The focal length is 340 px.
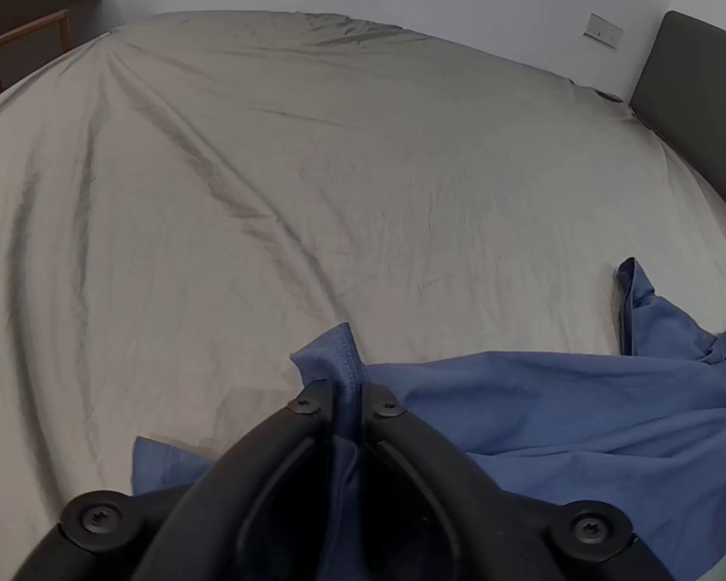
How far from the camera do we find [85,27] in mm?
791

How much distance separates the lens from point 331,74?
1.659ft

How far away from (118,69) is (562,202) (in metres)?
0.787

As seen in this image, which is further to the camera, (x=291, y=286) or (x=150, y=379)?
(x=291, y=286)

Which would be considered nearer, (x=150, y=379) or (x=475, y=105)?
(x=150, y=379)

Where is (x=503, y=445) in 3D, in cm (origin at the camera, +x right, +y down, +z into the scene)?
(7.4, 8.5, 16.2)

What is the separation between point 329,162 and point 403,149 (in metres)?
0.100

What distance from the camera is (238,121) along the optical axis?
0.358m

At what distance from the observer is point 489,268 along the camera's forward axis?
0.911 feet

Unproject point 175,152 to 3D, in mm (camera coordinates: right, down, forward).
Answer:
(-200, -140, 300)

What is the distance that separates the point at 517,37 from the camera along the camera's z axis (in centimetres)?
90.6

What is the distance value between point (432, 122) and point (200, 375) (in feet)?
1.436

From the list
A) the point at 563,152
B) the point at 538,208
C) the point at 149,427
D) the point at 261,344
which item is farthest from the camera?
the point at 563,152

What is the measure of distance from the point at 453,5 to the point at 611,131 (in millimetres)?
687

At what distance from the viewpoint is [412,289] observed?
0.250m

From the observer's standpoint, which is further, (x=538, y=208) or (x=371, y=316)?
(x=538, y=208)

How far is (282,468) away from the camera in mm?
67

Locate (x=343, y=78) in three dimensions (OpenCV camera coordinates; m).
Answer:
(-0.032, -0.358, 0.499)

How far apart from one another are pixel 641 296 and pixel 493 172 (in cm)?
22.6

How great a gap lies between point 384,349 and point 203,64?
59.4 centimetres

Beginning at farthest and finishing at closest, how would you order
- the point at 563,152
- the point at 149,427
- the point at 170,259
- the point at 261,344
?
the point at 563,152, the point at 170,259, the point at 261,344, the point at 149,427

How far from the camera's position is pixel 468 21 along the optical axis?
0.883m

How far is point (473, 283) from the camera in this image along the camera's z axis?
264mm
